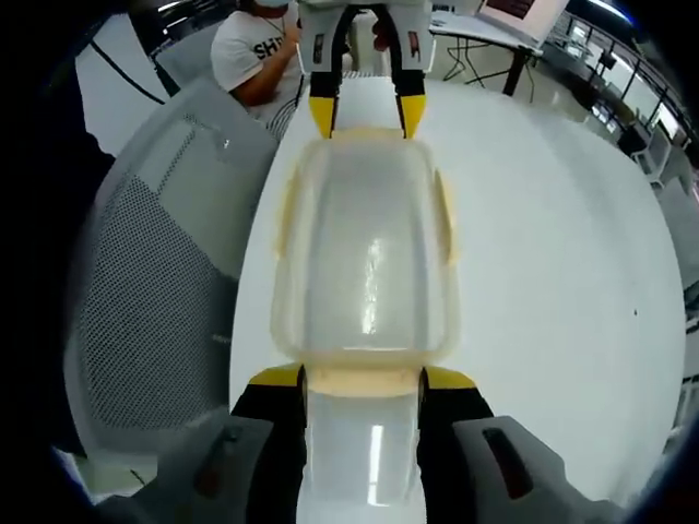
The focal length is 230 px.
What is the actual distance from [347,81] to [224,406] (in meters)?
0.59

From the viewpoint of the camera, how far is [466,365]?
182mm

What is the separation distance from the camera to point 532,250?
21.3 centimetres

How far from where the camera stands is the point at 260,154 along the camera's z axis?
0.959 ft

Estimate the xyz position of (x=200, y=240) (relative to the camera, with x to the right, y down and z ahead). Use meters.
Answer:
(-0.184, -0.029, 0.223)

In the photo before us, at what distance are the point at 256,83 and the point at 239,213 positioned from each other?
21.13 inches

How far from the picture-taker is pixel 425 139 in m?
0.28

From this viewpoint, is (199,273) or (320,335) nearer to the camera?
(320,335)

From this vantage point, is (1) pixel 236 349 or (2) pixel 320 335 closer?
(2) pixel 320 335

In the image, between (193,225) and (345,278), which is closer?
(345,278)

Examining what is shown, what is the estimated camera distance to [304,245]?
20.6 cm

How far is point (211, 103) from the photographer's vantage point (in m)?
0.20

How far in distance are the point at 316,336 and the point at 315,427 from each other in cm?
9.2

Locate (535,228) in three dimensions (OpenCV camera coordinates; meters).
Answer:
(0.218, -0.046, 0.222)

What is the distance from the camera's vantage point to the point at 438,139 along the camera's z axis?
11.06 inches

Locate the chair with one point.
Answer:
[153,274]

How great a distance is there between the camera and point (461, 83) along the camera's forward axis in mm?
355

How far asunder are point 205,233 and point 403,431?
0.30m

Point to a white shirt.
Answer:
[256,48]
